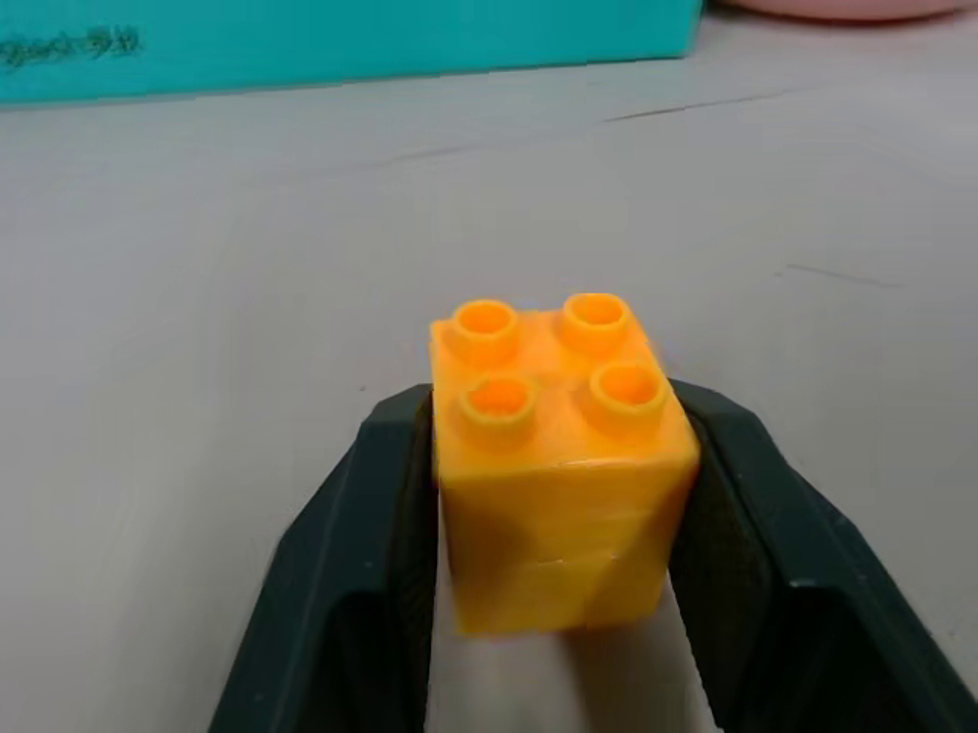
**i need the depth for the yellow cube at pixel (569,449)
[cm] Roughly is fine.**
7 cm

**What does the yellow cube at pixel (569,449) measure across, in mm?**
31 mm

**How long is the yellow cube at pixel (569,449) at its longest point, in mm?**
47 mm

